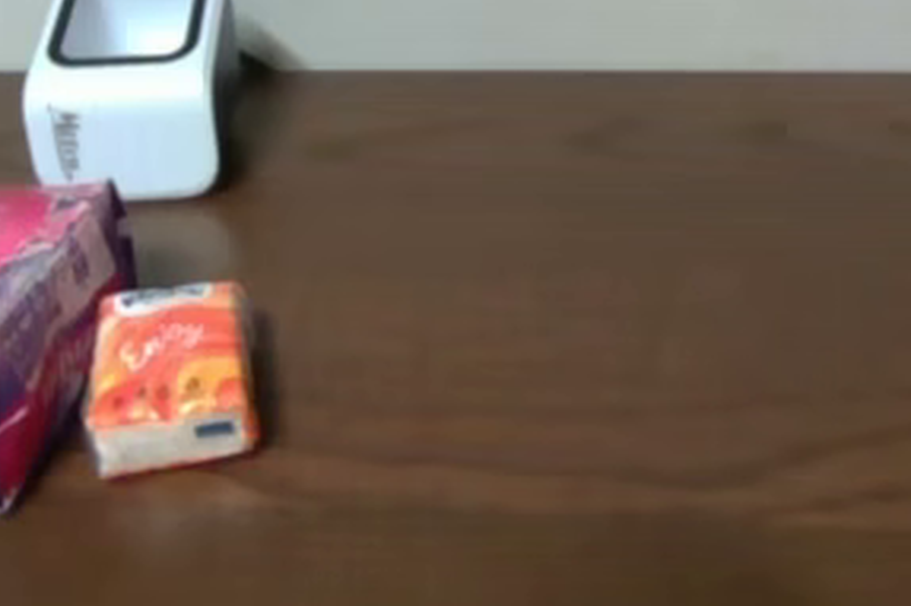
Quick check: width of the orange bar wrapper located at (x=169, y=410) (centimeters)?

5.1 centimeters

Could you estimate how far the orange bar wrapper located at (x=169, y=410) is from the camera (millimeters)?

323 millimeters

